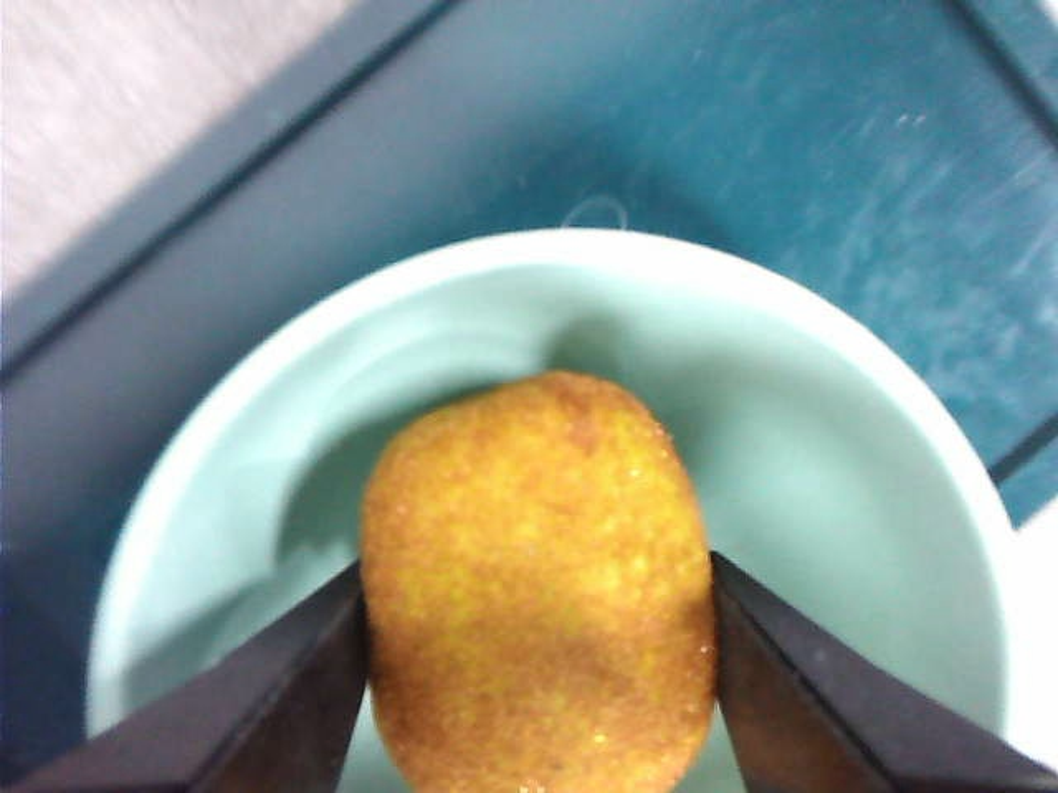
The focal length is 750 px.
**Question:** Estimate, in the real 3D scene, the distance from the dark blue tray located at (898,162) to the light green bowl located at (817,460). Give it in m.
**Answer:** 0.072 meters

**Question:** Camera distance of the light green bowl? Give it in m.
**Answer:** 0.118 meters

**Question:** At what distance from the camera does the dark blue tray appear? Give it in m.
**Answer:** 0.152 meters

